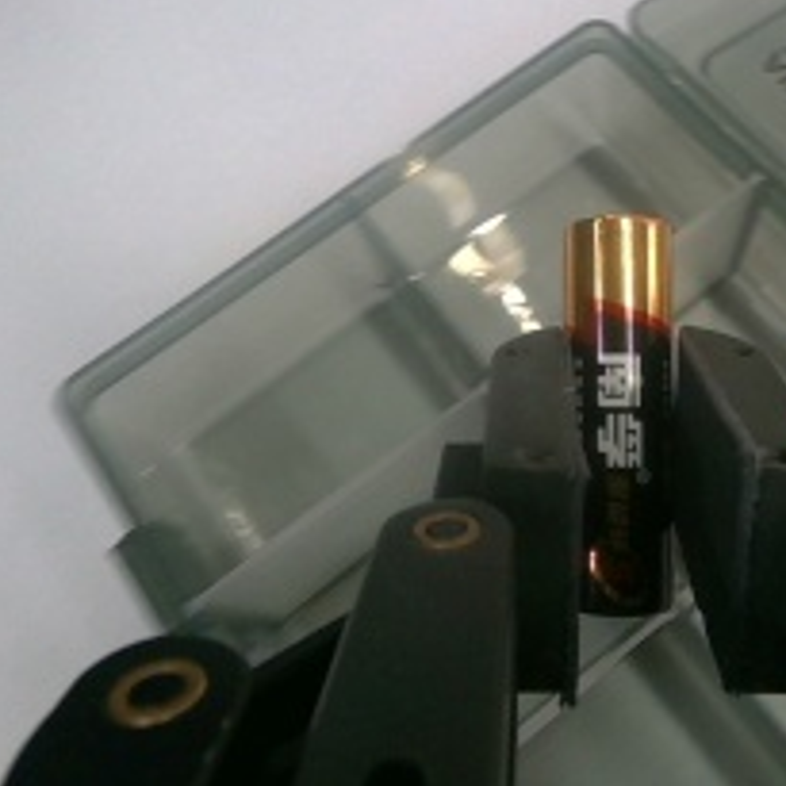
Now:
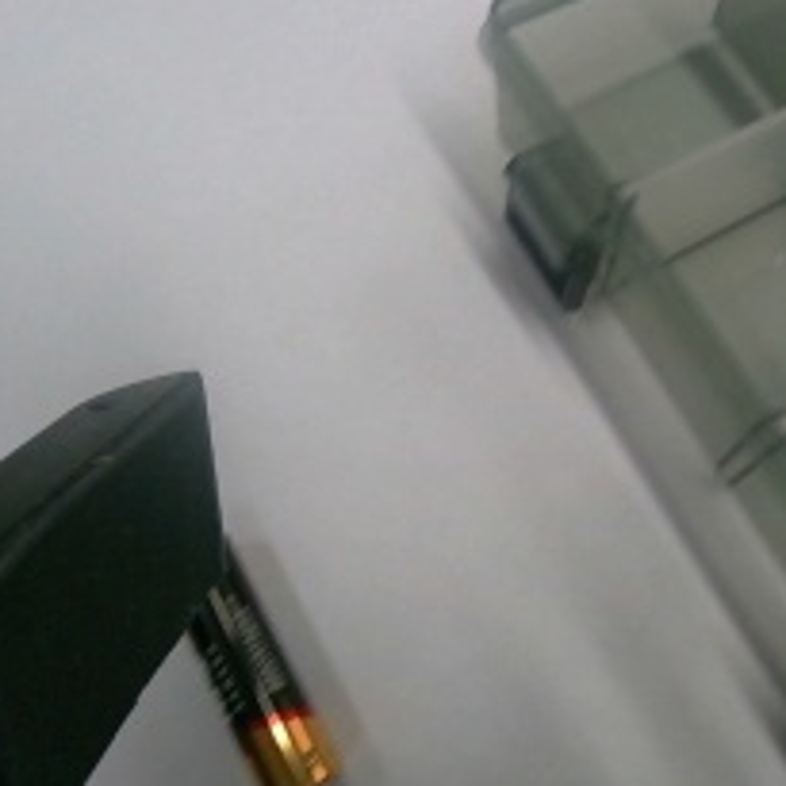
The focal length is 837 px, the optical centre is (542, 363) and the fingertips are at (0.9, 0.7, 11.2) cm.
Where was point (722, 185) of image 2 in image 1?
[321, 548]
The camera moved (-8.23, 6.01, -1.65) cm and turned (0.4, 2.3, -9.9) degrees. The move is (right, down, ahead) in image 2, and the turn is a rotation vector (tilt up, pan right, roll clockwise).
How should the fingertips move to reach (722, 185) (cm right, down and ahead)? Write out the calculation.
Match in image 1: (321, 548)
Lens distortion: small
Corrected for the turn = (321, 548) rotated by (-0.4, -2.3, 9.9) degrees = (255, 512)
Disparity in x = 255 - 722 = -467 px
Pixels from centre = 255 - 542 = -287 px
Depth = (focal length × move right - pixels from centre × move ahead) / disparity = (837 × (-8.23) - (-287) × (-1.65)) / (-467) = (-6888.51 - 473.55) / (-467) = -7362.06 / (-467) = 15.8 cm
Right of the camera = (x - centre x) × depth / focal length = (722 - 542) × 15.8 / 837 = 3.4 cm
Down from the camera = (y - centre y) × depth / focal length = (185 - 363) × 15.8 / 837 = -3.4 cm
From the fingertips = (right, down, depth) - fingertips = (3.4, -3.4, 15.8) - (0.9, 0.7, 11.2) = (2.5, -4.1, 4.6) cm
If I closed now, would that point be between the fingertips? no
